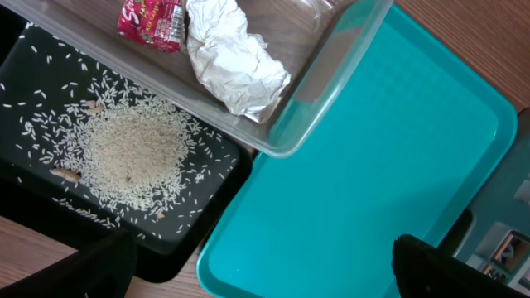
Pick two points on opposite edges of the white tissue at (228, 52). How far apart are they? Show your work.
Physical size: about 6.7 cm
Edge pixels: (196, 76), (253, 34)
Apparent size = sqrt((253 - 196)^2 + (76 - 34)^2) = 71 px
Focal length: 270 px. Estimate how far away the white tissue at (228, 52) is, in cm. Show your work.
Depth = focal length * physical size / apparent size = 270 * 6.7 / 71 = 25.5 cm
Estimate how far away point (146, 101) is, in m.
0.287
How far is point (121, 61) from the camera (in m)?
0.197
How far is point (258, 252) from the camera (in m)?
0.356
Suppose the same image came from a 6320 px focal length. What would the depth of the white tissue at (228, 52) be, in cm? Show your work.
Depth = focal length * physical size / apparent size = 6320 * 6.7 / 71 = 596.4 cm
